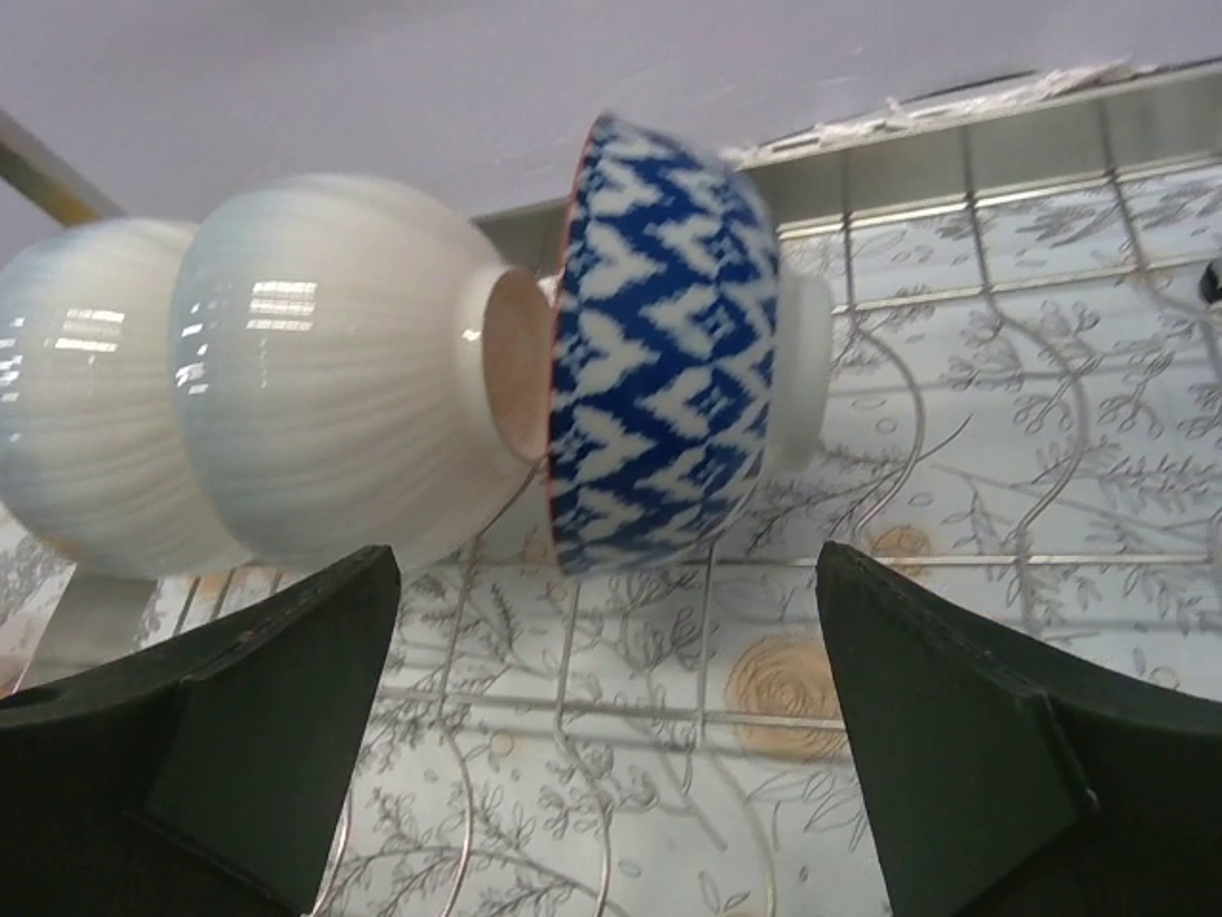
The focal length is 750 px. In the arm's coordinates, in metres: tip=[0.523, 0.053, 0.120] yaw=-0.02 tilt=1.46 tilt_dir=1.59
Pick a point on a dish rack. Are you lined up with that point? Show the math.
Dish rack: pixel (617, 746)
Spot straight below the gripper: (725, 703)
Offset right in the image ≈ -0.035 m
Offset up in the image ≈ -0.010 m
Image right, in the arm's axes = (cos(yaw), sin(yaw)) = (cos(-0.02), sin(-0.02)) = (1.000, -0.020)
Image up, in the arm's axes = (-sin(yaw), cos(yaw)) = (0.020, 1.000)
Move = offset right × image right + offset up × image up = -0.035 × (1.000, -0.020) + (-0.010) × (0.020, 1.000) = (-0.035, -0.009) m
Goal = tip + move = (0.523, 0.053) + (-0.035, -0.009) = (0.488, 0.044) m
Length of the move = √((-0.035)² + (-0.009)²) = 0.036 m
Lined up (within 0.02 m)? 0.036 ≥ 0.02, so no
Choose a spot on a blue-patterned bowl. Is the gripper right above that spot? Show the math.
Blue-patterned bowl: pixel (673, 377)
Spot straight below the gripper: (725, 703)
Offset right in the image ≈ 0.021 m (measured in the arm's xy plane; from this camera angle, the point appears left of the landing spot)
Offset up in the image ≈ 0.027 m
Image right, in the arm's axes = (cos(yaw), sin(yaw)) = (cos(-0.02), sin(-0.02)) = (1.000, -0.020)
Image up, in the arm's axes = (-sin(yaw), cos(yaw)) = (0.020, 1.000)
Move = offset right × image right + offset up × image up = 0.021 × (1.000, -0.020) + 0.027 × (0.020, 1.000) = (0.022, 0.027) m
Goal = tip + move = (0.523, 0.053) + (0.022, 0.027) = (0.545, 0.080) m
Length of the move = √(0.022² + 0.027²) = 0.035 m
Lined up (within 0.02 m)? 0.035 ≥ 0.02, so no
